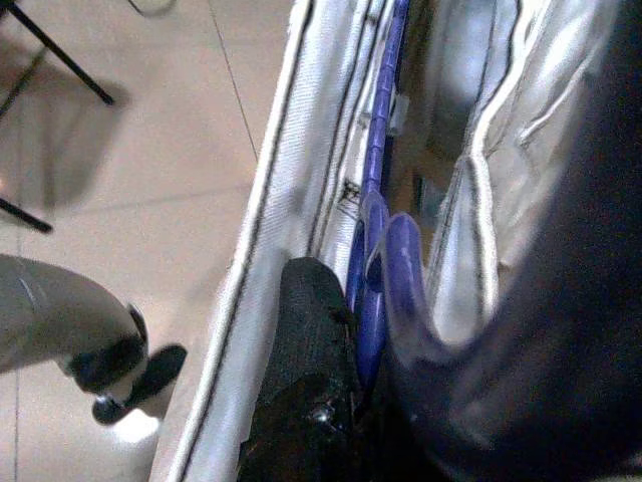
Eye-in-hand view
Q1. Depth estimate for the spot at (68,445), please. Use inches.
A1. approximately 25.9 inches

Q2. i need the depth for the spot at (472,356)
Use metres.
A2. approximately 0.065 metres

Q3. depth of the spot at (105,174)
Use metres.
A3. approximately 0.866 metres

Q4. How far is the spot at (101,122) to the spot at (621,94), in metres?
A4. approximately 1.029 metres

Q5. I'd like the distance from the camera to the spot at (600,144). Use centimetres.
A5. approximately 6.3 centimetres

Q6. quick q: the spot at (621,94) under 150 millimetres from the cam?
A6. yes

